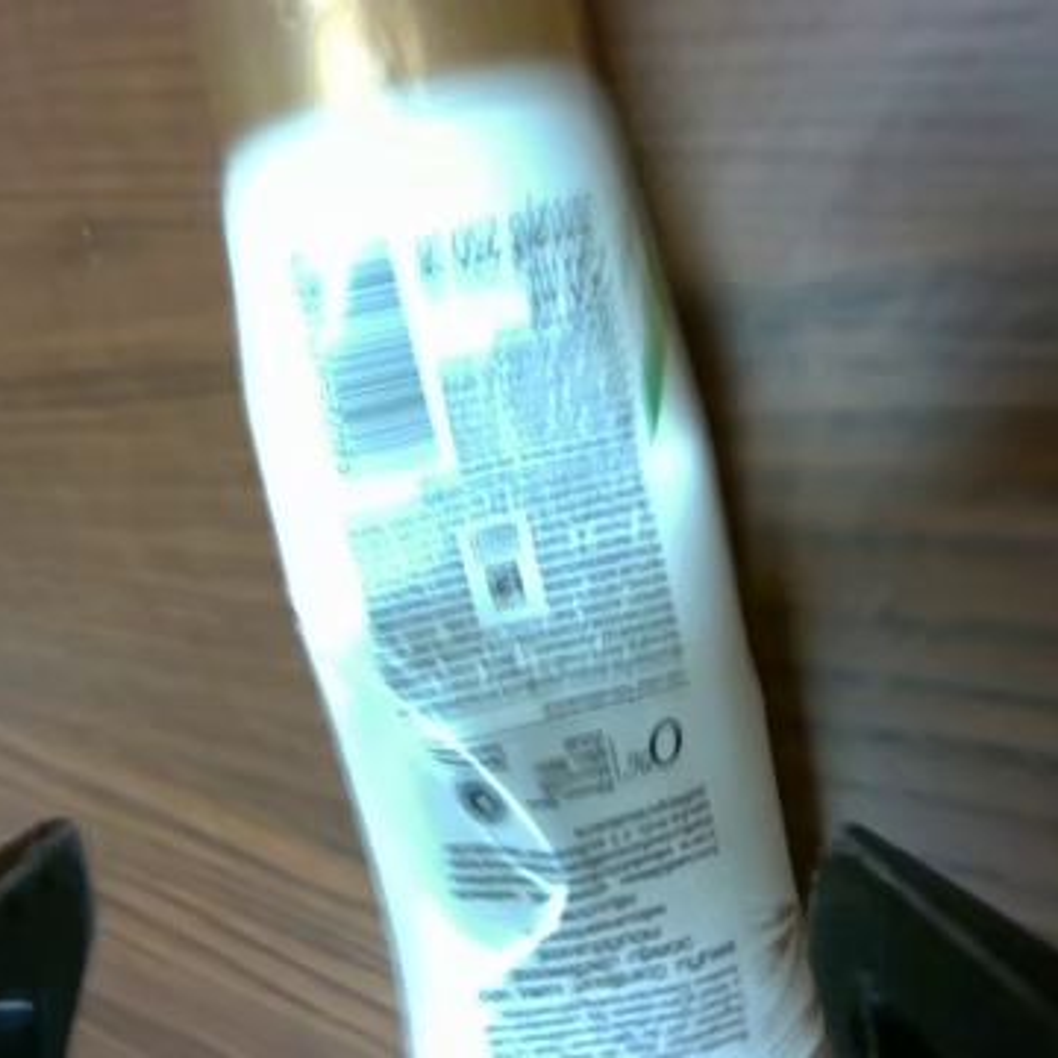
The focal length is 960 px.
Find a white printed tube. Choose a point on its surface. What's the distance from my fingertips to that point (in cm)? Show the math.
Where the fingertips would meet: pixel (445, 875), depth ≈ 9.5 cm
White printed tube: pixel (477, 415), depth ≈ 11.2 cm
Ahead = object depth − fingertip depth = 11.2 − 9.5 = 1.7 cm
Right of the fingertips ≈ 0.4 cm
Down from the fingertips ≈ -4.8 cm
Total distance = √(ahead² + right² + down²) = √(1.7² + 0.4² + (-4.8)²) = 5.1 cm
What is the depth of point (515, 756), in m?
0.119
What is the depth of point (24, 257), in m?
0.192
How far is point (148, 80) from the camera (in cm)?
16.7
